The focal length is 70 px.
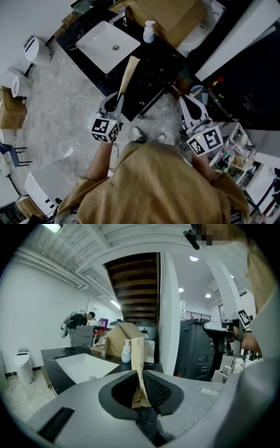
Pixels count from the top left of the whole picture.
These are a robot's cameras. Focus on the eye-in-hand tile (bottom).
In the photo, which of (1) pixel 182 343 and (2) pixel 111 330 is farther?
(1) pixel 182 343

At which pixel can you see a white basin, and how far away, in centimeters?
[83, 366], 41.2 centimeters

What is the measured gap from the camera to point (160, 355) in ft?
4.60

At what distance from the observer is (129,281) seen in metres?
1.53

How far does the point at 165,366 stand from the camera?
777mm

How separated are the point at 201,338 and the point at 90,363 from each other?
1216 millimetres

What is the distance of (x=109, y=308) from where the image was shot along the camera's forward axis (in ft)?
11.64

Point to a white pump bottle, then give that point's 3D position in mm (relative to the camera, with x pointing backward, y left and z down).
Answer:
(126, 352), at (-463, 98, 113)

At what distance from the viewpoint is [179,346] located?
0.88 m

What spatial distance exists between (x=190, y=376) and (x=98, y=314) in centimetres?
380.8

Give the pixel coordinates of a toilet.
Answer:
(22,365)

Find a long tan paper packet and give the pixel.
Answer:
(138, 368)

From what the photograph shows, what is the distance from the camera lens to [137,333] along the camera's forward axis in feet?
2.55

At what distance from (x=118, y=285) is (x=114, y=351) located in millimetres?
2003

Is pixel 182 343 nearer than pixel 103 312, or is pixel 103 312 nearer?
pixel 182 343

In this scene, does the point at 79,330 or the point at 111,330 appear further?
the point at 79,330

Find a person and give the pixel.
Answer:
(78,321)

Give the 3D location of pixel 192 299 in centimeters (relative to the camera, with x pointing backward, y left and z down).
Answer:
(-555.3, -574.5, -410.2)

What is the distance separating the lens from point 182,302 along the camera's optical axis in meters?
6.40

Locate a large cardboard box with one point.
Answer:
[123, 339]

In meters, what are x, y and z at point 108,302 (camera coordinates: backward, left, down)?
(-3.414, 1.859, -2.045)

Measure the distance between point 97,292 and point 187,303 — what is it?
8313mm

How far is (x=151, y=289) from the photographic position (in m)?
1.64
